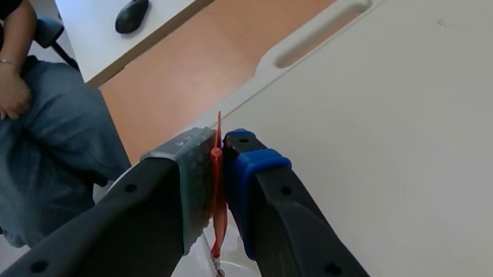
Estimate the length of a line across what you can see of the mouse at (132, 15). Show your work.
Real size ≈ 9.5 cm
Edges: (117, 31), (148, 0)
Size in pixels = √((148 − 117)² + (31 − 0)²) = 44 px
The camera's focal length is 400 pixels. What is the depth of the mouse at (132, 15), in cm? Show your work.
Distance = focal length × real size / size in pixels = 400 × 9.5 / 44 = 86.4 cm
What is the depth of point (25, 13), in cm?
109.7
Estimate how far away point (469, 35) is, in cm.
29.8
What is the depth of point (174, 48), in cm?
76.8
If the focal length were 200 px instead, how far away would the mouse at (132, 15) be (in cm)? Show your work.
Distance = focal length × real size / size in pixels = 200 × 9.5 / 44 = 43.2 cm
